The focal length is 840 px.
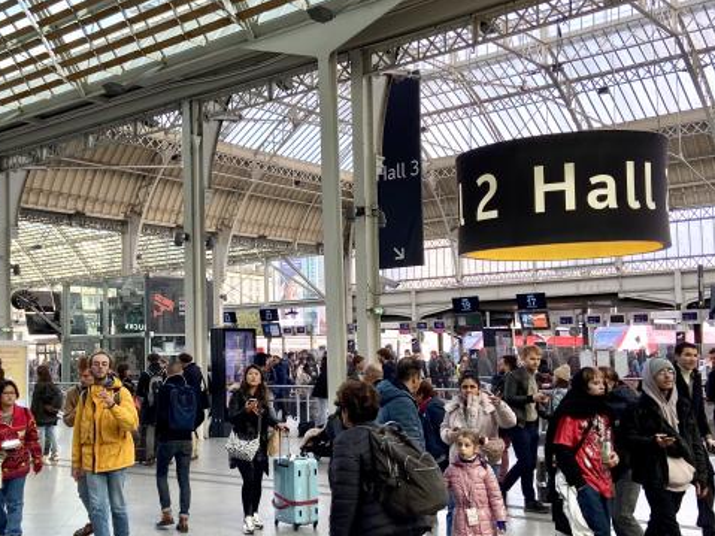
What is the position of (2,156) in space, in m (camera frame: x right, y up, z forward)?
(-8.50, 2.68, 19.58)

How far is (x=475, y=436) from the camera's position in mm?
5630

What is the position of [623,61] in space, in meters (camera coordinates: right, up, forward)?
(9.01, 7.02, 29.82)

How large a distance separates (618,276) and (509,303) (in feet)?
16.6

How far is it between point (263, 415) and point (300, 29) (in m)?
7.66

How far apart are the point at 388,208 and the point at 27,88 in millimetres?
8335

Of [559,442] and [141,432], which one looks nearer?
[559,442]

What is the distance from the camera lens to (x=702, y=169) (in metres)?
33.0

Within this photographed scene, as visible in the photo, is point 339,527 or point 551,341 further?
point 551,341

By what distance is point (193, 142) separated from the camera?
15.3 metres

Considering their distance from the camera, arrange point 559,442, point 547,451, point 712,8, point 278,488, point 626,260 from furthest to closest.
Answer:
point 626,260, point 712,8, point 278,488, point 547,451, point 559,442

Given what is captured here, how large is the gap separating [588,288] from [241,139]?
1536cm

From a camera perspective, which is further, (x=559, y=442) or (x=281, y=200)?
(x=281, y=200)

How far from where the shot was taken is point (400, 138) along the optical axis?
46.5ft

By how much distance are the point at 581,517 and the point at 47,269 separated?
45.5 metres

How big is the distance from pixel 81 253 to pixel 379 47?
113 feet

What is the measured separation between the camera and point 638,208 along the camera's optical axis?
7.59m

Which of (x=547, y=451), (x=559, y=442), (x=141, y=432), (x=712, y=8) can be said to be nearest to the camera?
(x=559, y=442)

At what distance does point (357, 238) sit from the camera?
1314 cm

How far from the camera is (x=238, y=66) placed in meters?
14.7

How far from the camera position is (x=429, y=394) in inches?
306

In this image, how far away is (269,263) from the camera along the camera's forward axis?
46532 mm

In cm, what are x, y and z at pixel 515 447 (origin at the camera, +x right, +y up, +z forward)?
(157, -179, 850)
